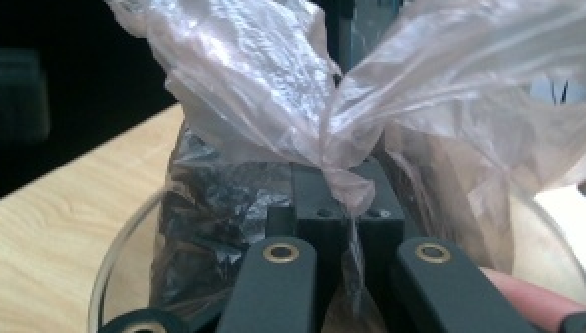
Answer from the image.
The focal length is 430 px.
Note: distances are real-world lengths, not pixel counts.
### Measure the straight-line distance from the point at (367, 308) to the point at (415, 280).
0.9 inches.

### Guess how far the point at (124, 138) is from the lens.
23.3 inches.

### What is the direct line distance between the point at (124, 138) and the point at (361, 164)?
21.6 inches.

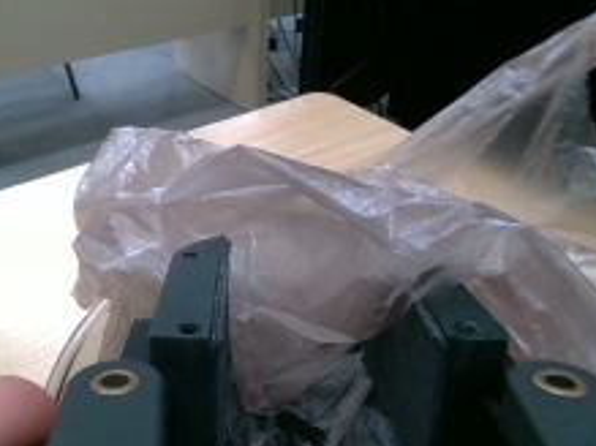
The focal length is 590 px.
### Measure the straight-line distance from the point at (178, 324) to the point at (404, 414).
1.5 inches.

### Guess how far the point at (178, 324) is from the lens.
3.0 inches.

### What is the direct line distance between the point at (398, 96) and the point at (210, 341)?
59.2 inches.

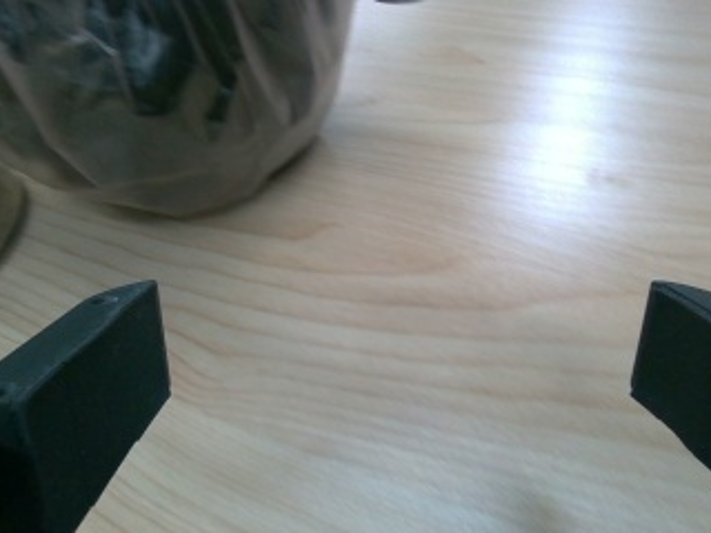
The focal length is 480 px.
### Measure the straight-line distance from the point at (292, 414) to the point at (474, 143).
6.0 inches.

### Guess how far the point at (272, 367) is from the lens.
5.9 inches.

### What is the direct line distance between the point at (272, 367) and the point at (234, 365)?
0.5 inches.

